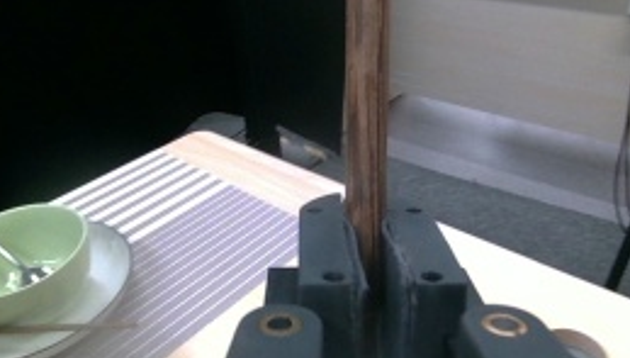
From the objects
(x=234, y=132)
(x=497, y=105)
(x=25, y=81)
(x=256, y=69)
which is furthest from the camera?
(x=234, y=132)

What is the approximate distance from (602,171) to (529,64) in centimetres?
51.5

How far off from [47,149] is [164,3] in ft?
1.924

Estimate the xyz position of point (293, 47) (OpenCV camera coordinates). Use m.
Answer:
(-0.067, -0.396, 1.619)

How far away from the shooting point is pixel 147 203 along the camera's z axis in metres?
0.605

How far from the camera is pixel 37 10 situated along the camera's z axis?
54.85 inches

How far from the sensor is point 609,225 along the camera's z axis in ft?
5.039

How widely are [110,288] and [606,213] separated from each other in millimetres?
1516

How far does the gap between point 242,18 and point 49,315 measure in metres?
1.366

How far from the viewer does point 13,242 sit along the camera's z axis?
0.477m

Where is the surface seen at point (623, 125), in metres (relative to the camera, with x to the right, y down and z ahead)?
(0.810, -0.140, 1.392)

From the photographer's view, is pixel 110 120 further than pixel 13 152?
Yes

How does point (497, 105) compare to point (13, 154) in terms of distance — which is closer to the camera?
point (13, 154)

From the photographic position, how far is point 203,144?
28.30 inches

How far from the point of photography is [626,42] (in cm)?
130.7

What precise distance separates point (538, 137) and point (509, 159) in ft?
0.640

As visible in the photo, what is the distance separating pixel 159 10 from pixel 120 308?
143.8 centimetres

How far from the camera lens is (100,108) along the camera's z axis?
5.365 ft

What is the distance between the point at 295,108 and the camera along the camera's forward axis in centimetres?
175.0

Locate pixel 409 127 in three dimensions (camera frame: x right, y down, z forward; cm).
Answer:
(37.7, -20.2, 212.2)

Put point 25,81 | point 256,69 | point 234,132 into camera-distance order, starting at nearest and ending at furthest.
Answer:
point 25,81
point 256,69
point 234,132

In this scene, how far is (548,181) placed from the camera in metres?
1.723
